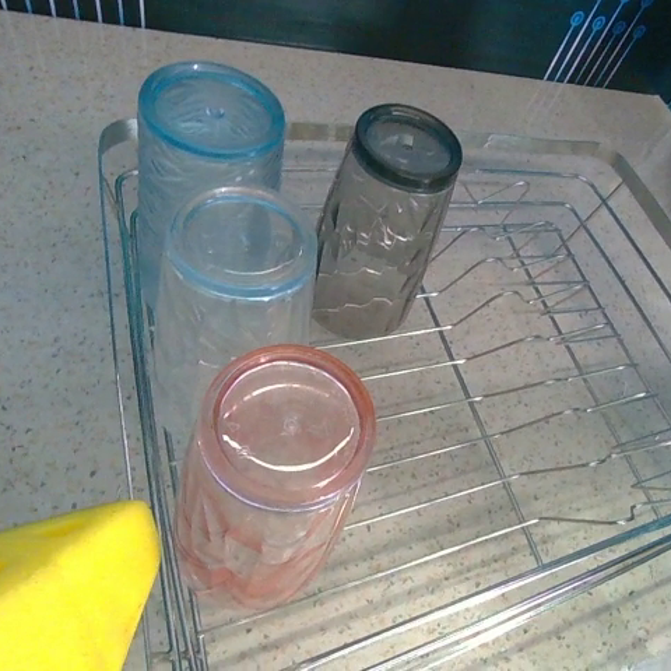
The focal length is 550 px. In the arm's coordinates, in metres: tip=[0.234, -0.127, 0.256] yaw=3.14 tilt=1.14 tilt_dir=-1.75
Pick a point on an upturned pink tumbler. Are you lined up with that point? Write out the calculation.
Upturned pink tumbler: at (278, 462)
Spot straight below the gripper: (259, 664)
Error right in the image ≈ -0.020 m (as if seen from straight overhead; perspective puts the point's pixel right of the landing spot)
Error up in the image ≈ 0.044 m
Image right, in the arm's axes = (cos(yaw), sin(yaw)) = (cos(3.14), sin(3.14)) = (-1.000, 0.002)
Image up, in the arm's axes = (-sin(yaw), cos(yaw)) = (-0.002, -1.000)
Move = error right × image right + error up × image up = -0.020 × (-1.000, 0.002) + 0.044 × (-0.002, -1.000) = (0.020, -0.044) m
Target = tip + move = (0.234, -0.127) + (0.020, -0.044) = (0.254, -0.171) m
Length of the move = √(0.020² + (-0.044)²) = 0.048 m
Lined up (within 0.02 m)? 0.048 ≥ 0.02, so no
